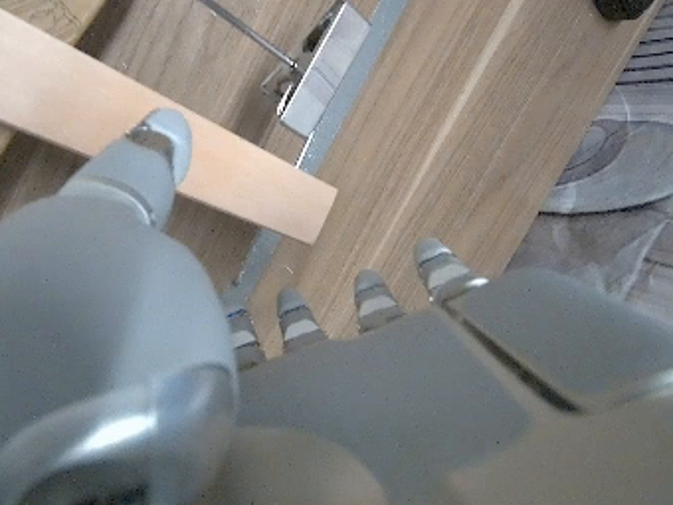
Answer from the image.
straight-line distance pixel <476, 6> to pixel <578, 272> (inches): 8.9
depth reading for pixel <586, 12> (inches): 16.0
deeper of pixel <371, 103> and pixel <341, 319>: pixel <341, 319>
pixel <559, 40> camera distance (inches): 15.7
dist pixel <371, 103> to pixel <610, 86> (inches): 11.6
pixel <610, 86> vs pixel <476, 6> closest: pixel <476, 6>
